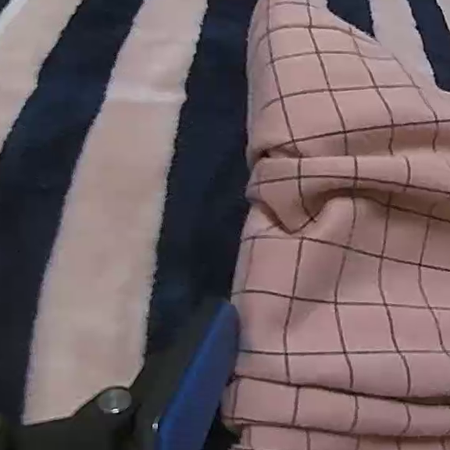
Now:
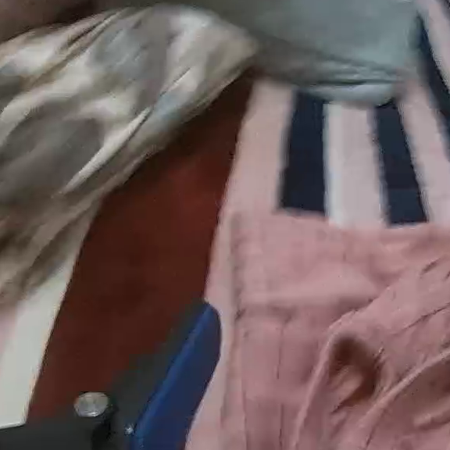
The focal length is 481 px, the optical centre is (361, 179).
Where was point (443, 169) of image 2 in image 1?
[186, 11]
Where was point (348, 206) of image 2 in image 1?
out of view
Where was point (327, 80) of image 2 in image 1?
out of view
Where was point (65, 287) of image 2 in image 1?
out of view
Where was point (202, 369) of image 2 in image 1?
on the gripper
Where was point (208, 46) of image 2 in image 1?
out of view
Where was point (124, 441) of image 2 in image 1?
on the gripper
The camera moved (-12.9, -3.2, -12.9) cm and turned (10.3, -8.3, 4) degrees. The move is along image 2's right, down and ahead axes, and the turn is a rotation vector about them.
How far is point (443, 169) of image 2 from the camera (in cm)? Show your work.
Match in image 1: (186, 11)
Lens distortion: too large to triangulate
Depth by eye ≈ 38.7 cm
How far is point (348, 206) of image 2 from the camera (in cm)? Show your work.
Match in image 1: out of view, so can't triangulate
Depth by eye ≈ 32.0 cm
